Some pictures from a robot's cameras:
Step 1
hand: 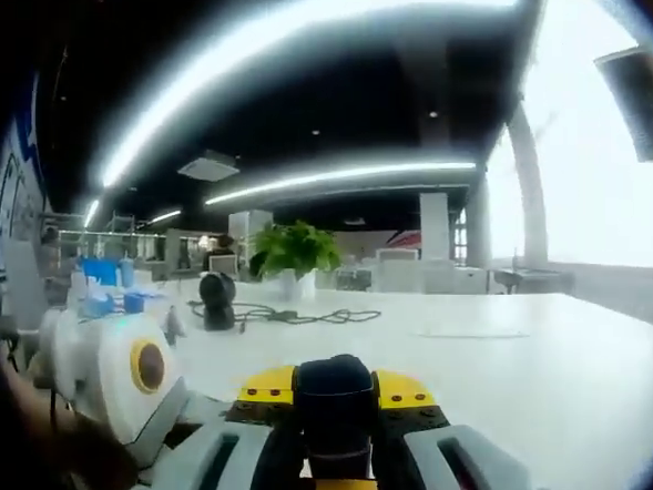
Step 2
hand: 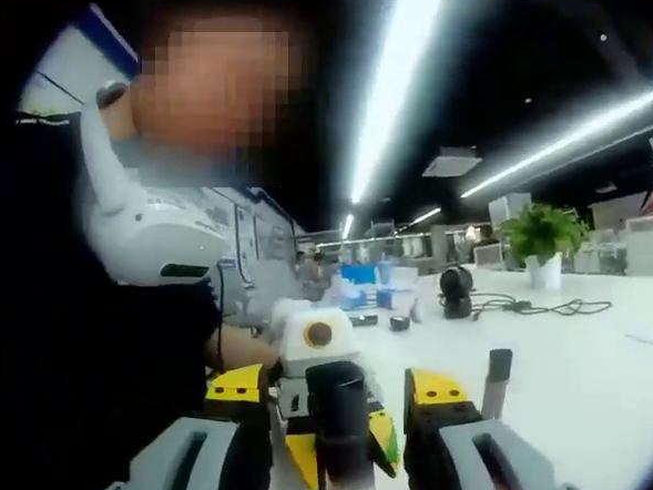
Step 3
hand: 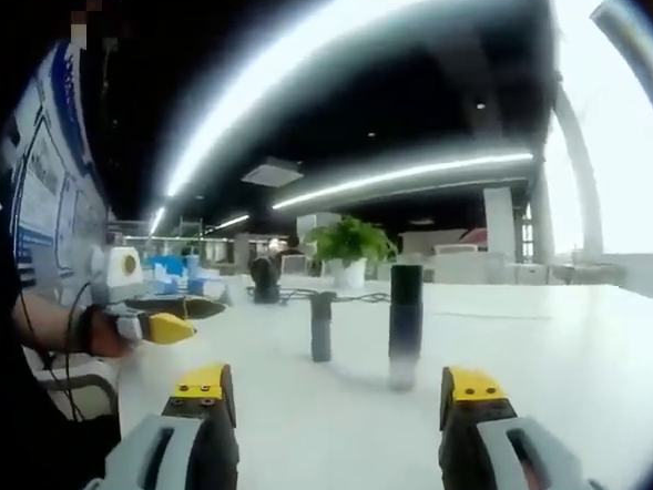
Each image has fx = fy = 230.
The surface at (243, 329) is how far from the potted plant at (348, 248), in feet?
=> approx 2.0 feet
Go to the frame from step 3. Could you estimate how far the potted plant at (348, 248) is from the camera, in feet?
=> Looks like 3.1 feet.
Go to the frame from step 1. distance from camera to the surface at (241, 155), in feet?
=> Maybe 10.8 feet.
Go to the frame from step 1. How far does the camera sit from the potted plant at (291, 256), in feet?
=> Its depth is about 2.8 feet.
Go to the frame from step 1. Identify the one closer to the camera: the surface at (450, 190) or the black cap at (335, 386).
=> The closer one is the black cap at (335, 386).
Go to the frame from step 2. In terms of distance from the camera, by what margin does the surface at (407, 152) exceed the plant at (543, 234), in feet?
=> Approximately 8.9 feet.
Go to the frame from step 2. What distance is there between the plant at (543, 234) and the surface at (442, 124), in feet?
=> roughly 8.5 feet
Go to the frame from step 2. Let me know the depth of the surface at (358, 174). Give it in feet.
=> Roughly 12.8 feet.
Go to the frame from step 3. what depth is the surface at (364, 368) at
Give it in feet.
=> Approximately 0.8 feet.
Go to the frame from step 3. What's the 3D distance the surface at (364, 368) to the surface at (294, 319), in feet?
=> Close to 0.9 feet.
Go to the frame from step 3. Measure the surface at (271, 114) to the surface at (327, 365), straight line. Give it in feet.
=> Around 9.3 feet.
